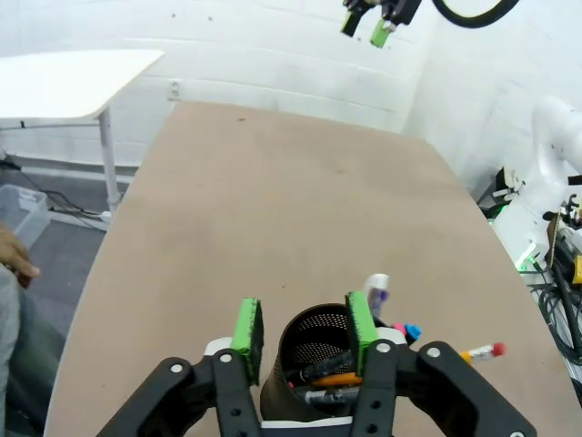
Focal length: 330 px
Prompt: Where along the depth axis is pixel (41, 211), counting from the camera? In centimetres, please. Number only.
Response: 135.8

Prompt: Estimate how far from the lens the pen holder at (314, 350) is. In centimetres, please. Number only.
Response: 23.7

Prompt: the depth at pixel (215, 48)? In centimetres, please. Number only.
Response: 141.2

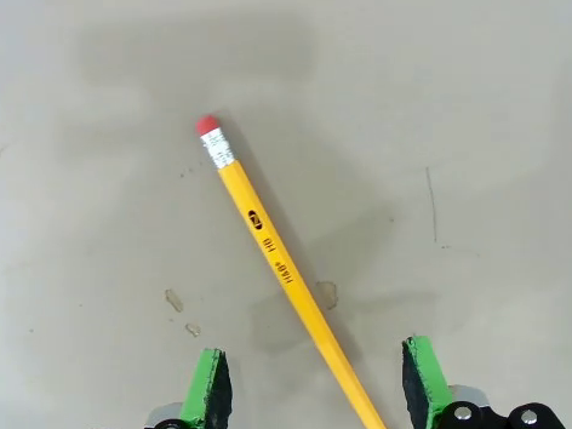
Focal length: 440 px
Prompt: Where along the depth axis is pixel (75, 350), counting from the camera? In centimetres, please. Number only.
Response: 17.0

Prompt: Estimate how far from the lens pixel (498, 28) is. In centimetres, please. Number only.
Response: 13.5

Prompt: the depth at the pencil at (291, 279)? In centimetres, please. Number only.
Response: 15.5

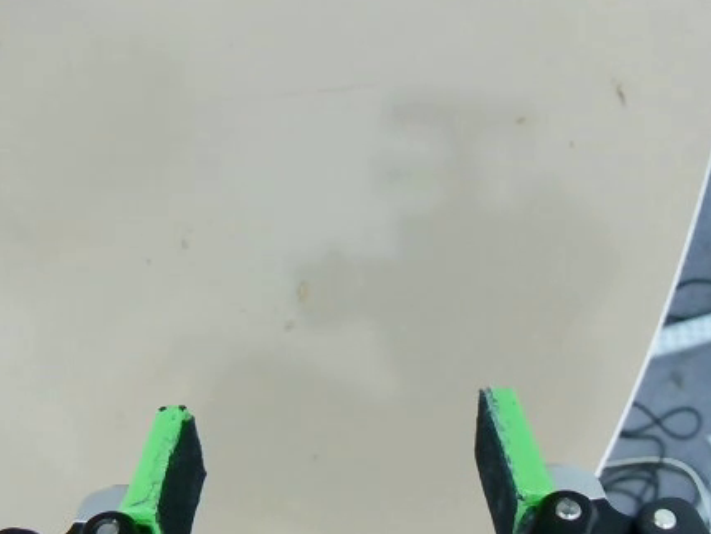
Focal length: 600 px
Prompt: Where along the depth axis is pixel (577, 462), counting from the camera? In centimetres, please. Number only.
Response: 36.5

Prompt: Estimate how far from the lens pixel (673, 222) is. In centimetres, please. Number only.
Response: 33.8

Prompt: the depth at pixel (639, 152)? In centimetres, please. Number only.
Response: 33.2

